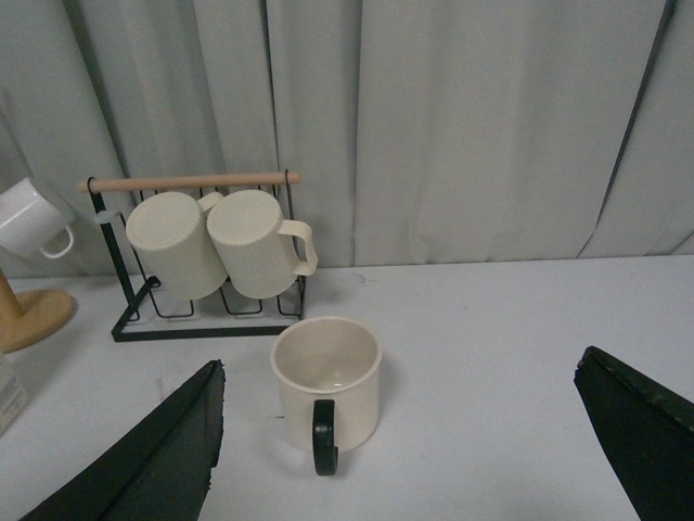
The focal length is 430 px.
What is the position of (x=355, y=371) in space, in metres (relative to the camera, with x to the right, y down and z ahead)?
(0.007, 0.102, 0.417)

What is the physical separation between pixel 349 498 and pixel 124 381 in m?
0.27

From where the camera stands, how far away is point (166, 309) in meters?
0.53

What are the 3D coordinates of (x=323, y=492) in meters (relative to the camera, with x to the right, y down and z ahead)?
(-0.019, 0.179, 0.340)

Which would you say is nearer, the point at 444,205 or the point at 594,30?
the point at 594,30

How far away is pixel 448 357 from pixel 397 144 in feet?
0.82

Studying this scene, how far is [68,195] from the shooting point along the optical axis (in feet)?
1.74

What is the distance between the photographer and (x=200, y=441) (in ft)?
0.27

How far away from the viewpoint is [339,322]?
0.39 m

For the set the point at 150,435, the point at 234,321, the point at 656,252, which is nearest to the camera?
the point at 150,435

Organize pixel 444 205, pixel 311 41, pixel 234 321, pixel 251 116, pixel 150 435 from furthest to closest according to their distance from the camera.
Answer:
pixel 444 205 > pixel 234 321 > pixel 251 116 > pixel 311 41 > pixel 150 435

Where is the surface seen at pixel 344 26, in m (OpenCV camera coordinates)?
(-0.003, -0.244, 0.437)

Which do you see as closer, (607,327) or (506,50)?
(506,50)

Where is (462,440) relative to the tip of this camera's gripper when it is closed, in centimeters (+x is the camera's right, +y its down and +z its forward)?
(9.3, 13.1, 27.8)

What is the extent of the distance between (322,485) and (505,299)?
0.34 meters

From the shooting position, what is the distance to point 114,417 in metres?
0.40

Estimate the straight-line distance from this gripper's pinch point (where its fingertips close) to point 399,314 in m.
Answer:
0.44

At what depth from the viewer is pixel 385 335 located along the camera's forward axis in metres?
0.50

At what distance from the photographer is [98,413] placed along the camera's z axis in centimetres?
41.0

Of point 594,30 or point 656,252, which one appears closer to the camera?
point 594,30

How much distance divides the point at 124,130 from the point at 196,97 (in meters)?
0.10

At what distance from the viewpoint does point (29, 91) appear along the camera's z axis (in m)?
0.46

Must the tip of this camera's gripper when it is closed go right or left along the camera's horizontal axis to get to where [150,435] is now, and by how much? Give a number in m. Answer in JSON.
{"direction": "left", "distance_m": 0.041}

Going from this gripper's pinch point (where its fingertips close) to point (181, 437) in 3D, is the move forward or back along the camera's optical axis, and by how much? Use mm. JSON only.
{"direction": "back", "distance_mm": 26}

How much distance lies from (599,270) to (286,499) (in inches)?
20.68

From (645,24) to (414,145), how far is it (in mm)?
263

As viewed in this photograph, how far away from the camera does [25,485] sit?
0.35 meters
